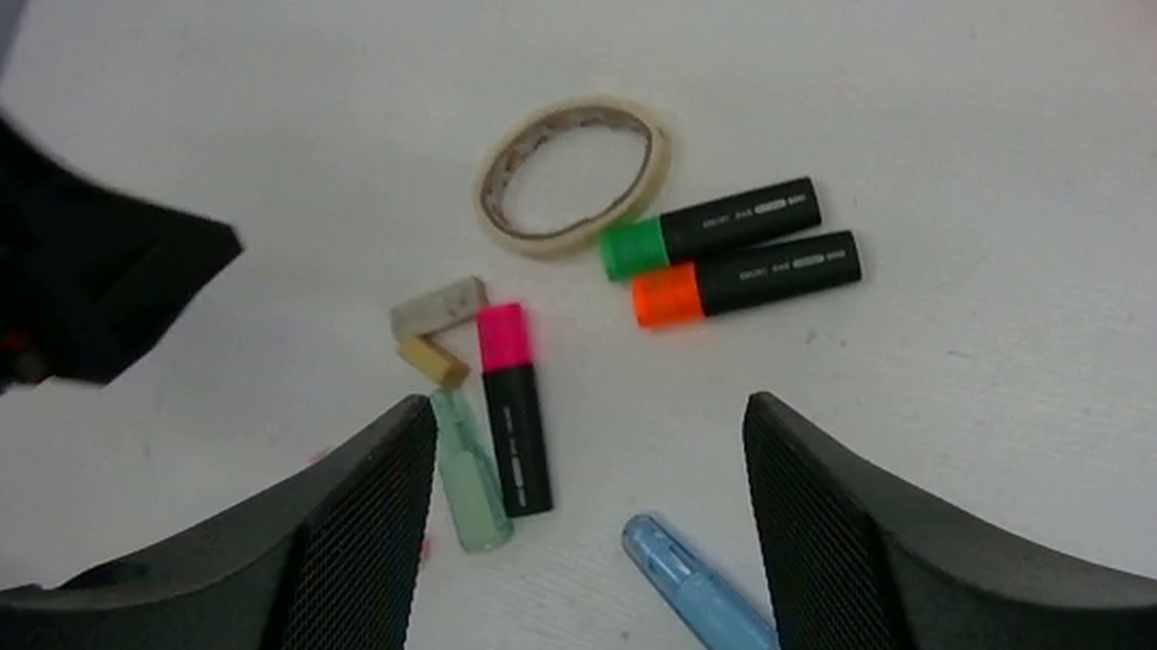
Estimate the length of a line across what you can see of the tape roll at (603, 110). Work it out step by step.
Physical size ~ 10.4 cm
Opposite edges: (485, 227), (657, 120)
Size in the image = sqrt((657 - 485)**2 + (227 - 120)**2) = 203 px
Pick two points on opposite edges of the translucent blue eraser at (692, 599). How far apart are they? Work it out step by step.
Physical size ~ 2.3 cm
Opposite edges: (678, 612), (719, 577)
Size in the image = sqrt((719 - 678)**2 + (612 - 577)**2) = 54 px
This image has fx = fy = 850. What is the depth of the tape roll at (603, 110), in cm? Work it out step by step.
Distance from the camera = focal length * physical size / size in the image = 850 * 10.4 / 203 = 43.5 cm
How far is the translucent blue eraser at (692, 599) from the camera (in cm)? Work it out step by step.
Distance from the camera = focal length * physical size / size in the image = 850 * 2.3 / 54 = 36.2 cm
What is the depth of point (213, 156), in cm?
54.3
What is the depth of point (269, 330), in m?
0.50
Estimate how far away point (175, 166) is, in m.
0.55
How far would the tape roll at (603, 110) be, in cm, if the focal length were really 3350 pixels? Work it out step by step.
Distance from the camera = focal length * physical size / size in the image = 3350 * 10.4 / 203 = 171.6 cm
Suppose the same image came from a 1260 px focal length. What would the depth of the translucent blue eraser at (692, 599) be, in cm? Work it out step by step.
Distance from the camera = focal length * physical size / size in the image = 1260 * 2.3 / 54 = 53.7 cm
